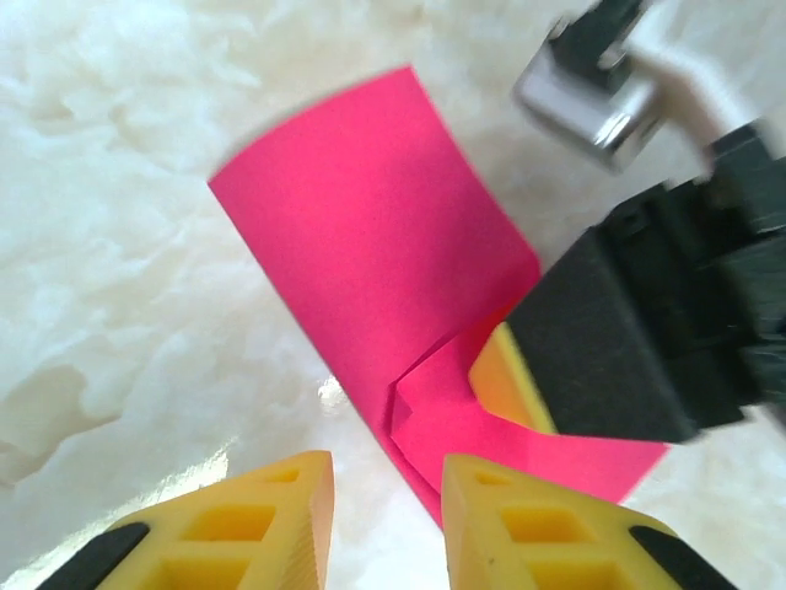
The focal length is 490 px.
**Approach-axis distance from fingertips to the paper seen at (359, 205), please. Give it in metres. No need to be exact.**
0.12

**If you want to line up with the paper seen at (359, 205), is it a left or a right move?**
left

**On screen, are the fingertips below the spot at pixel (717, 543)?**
no

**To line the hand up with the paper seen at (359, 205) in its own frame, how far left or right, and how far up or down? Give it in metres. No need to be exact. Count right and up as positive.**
[-0.01, 0.02]

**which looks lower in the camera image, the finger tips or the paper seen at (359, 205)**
the finger tips

